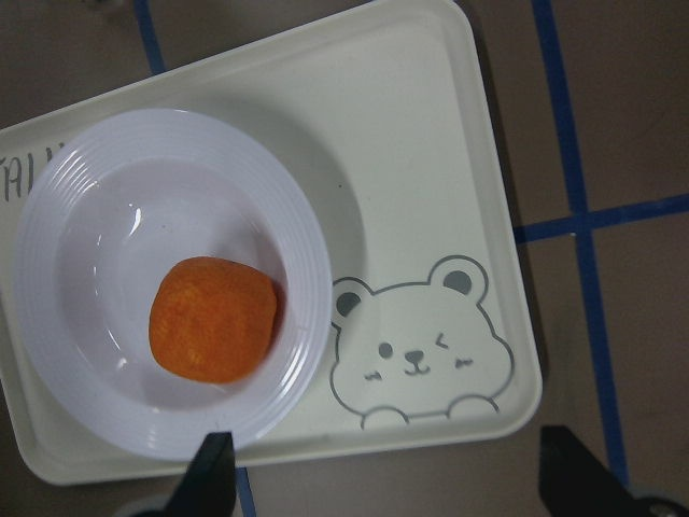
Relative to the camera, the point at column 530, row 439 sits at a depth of 30.2 cm.
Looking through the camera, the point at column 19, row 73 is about 35.3 cm away.
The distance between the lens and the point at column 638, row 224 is 27.7 cm.
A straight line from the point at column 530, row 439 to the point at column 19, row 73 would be 42.2 cm long.
